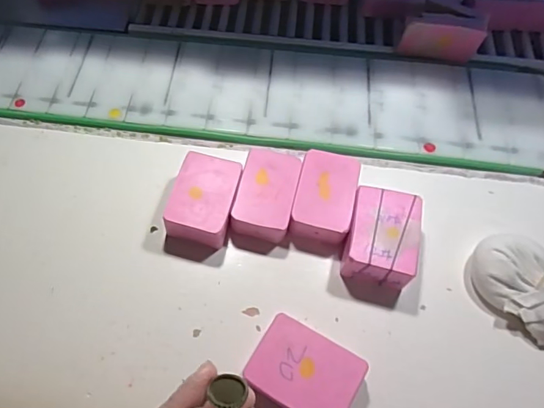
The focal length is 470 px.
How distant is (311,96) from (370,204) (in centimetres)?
13.6

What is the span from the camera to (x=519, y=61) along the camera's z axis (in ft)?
1.715

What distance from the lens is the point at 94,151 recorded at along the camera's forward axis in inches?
16.41

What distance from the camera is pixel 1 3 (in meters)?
0.493

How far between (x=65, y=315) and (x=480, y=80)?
17.29 inches

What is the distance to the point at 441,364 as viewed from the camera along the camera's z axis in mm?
361

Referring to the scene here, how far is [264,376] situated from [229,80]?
0.918ft

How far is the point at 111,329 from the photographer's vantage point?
342mm

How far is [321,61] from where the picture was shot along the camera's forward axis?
1.596ft

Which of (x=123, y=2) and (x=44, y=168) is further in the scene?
(x=123, y=2)

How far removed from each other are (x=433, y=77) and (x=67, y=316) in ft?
1.329

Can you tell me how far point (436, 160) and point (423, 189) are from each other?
3.6cm

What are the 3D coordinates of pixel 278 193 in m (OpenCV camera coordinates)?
(0.003, -0.008, 0.384)

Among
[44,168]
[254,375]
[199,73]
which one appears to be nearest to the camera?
[254,375]

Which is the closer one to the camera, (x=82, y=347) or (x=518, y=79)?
(x=82, y=347)

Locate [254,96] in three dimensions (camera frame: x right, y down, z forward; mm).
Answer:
(-19, -104, 455)

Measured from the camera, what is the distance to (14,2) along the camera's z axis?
493 mm

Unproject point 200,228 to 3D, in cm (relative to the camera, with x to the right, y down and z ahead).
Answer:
(-5.7, 1.8, 35.9)

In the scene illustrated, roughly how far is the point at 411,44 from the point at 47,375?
44.1cm

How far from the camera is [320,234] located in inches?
15.08

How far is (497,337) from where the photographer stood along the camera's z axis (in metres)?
0.375

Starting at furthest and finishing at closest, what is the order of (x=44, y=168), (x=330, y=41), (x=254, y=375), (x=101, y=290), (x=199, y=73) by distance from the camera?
(x=330, y=41) > (x=199, y=73) > (x=44, y=168) > (x=101, y=290) > (x=254, y=375)

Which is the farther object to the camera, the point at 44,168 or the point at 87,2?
the point at 87,2
